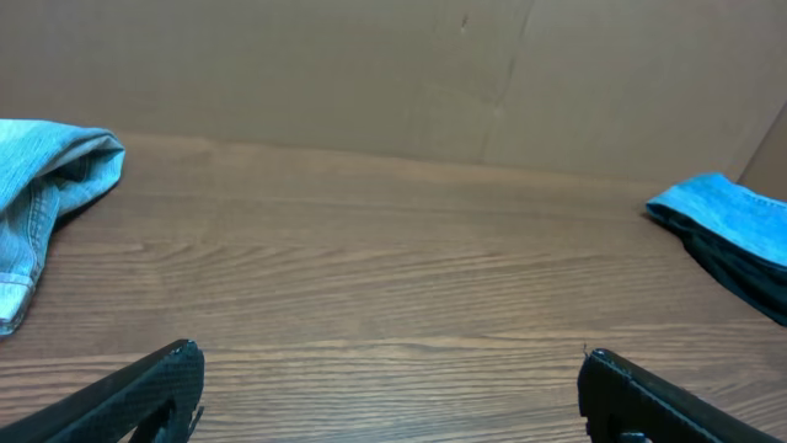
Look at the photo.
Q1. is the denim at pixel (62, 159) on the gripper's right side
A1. no

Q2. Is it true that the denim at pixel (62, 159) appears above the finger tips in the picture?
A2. yes

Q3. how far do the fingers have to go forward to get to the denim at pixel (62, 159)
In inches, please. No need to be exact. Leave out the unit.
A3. 10

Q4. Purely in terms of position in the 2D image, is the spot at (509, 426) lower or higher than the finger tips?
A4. lower

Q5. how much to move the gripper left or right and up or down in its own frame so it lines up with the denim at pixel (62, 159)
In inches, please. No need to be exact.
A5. 11 left and 1 down

